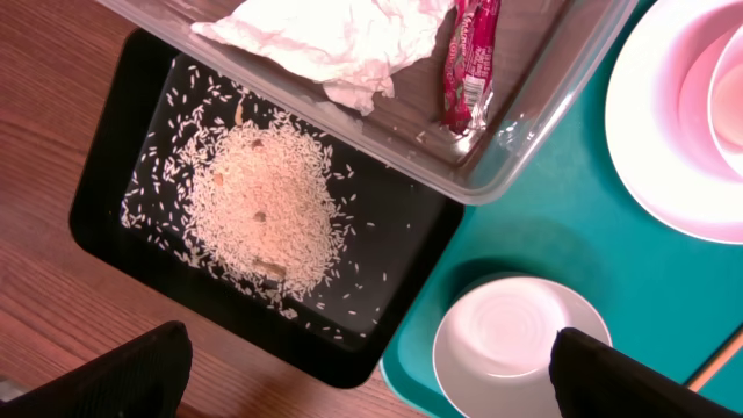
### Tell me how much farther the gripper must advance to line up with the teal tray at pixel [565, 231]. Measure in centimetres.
around 18.2 cm

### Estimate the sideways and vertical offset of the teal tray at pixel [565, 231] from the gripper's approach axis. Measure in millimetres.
right by 149 mm, down by 70 mm

